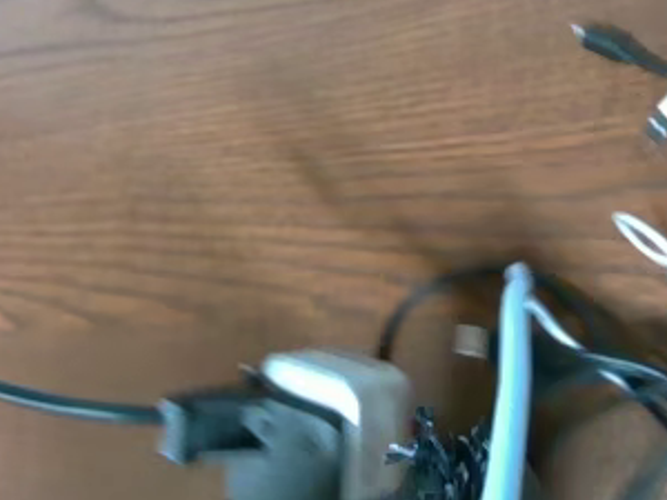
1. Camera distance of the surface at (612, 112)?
Roughly 316 mm
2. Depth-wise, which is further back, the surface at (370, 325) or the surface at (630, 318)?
The surface at (370, 325)
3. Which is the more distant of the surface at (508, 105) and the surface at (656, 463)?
The surface at (508, 105)
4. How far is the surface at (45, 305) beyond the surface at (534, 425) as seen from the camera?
Roughly 202 mm
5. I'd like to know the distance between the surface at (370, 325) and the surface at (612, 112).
Roughly 155 mm
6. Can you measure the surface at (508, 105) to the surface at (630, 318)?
Roughly 123 mm
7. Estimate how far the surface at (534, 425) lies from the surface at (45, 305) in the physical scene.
Roughly 340 mm
